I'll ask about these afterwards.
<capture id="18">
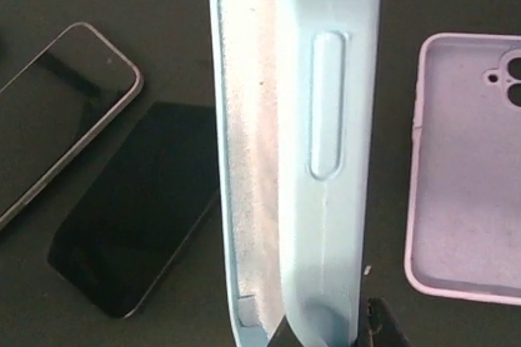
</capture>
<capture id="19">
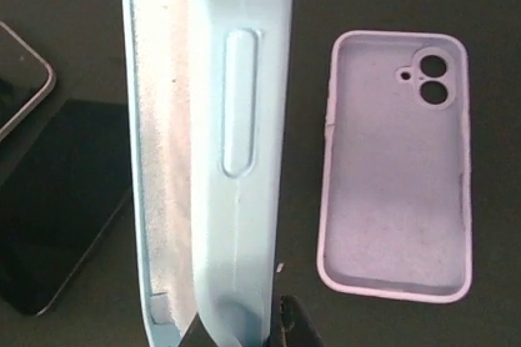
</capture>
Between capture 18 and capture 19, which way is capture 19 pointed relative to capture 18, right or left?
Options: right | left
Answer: right
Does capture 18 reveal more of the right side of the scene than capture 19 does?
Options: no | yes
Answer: no
